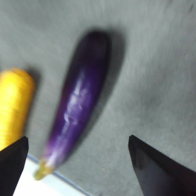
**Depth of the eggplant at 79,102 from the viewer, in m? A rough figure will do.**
0.21 metres

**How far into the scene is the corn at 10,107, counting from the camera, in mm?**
239 millimetres

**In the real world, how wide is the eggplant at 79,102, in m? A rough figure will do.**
0.04 metres

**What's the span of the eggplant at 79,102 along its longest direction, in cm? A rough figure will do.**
18 centimetres

